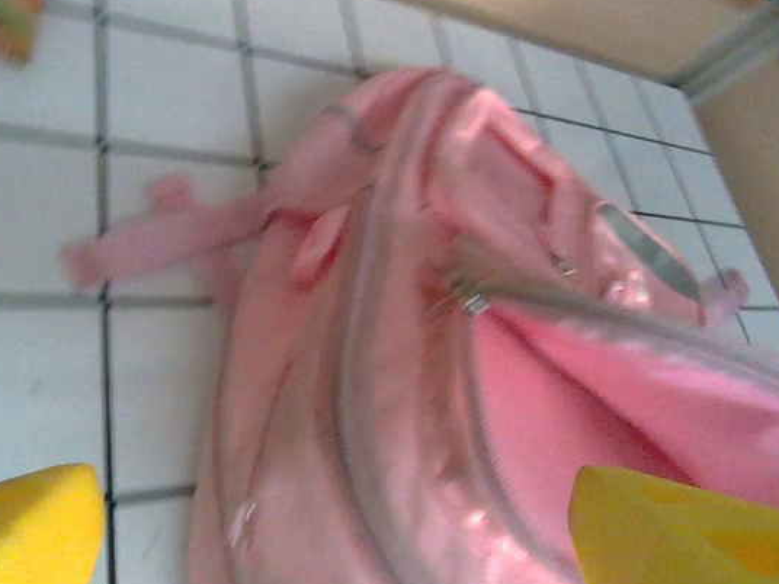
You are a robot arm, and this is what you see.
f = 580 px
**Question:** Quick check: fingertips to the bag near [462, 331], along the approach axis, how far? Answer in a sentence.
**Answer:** Projected onto the approach axis, the distance from the fingertips to the bag near [462, 331] comes to 11.2 centimetres.

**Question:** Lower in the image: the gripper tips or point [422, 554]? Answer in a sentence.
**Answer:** Point [422, 554] is lower in the image.

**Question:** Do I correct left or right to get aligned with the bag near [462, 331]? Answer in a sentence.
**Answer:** Relative to the end effector, the bag near [462, 331] falls on the right.

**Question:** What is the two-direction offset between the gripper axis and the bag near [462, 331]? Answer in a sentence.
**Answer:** The in-plane displacement from the gripper axis to the bag near [462, 331] amounts to 4.8 centimetres right and 3.7 centimetres down.

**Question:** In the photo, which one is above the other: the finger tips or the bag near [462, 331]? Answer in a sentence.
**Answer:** In the photo, the bag near [462, 331] is above the finger tips.

